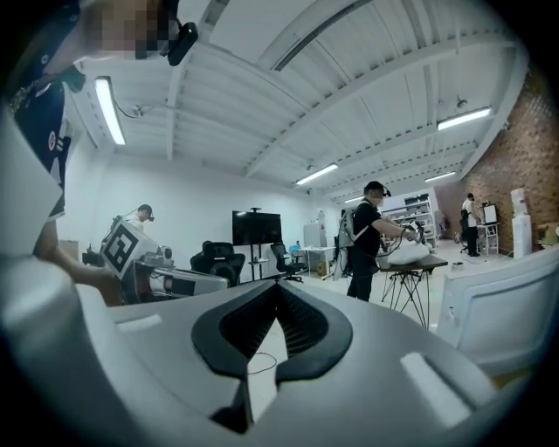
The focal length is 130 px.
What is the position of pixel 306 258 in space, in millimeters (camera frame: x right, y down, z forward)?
(775, 1136, 3625)

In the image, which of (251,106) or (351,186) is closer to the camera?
(251,106)

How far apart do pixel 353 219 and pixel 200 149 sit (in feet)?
9.823

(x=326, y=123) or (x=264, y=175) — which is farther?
(x=264, y=175)

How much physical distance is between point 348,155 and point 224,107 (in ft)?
9.079

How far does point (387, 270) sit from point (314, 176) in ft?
8.456

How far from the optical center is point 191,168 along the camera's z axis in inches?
101.46

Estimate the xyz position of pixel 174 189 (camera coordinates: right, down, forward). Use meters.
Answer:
(-2.201, -0.630, 2.327)

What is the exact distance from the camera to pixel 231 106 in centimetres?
149.2

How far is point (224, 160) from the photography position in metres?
2.839

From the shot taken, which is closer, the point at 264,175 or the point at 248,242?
the point at 248,242

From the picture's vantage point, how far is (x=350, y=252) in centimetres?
124.4

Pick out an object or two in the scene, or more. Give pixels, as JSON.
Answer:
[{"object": "white door", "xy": [501, 306]}]

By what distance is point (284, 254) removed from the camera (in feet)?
10.523

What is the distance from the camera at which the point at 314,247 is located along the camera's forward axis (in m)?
3.716

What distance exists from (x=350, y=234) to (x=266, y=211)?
265.5 centimetres

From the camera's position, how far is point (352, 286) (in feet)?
4.275

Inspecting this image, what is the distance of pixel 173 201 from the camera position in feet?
7.567
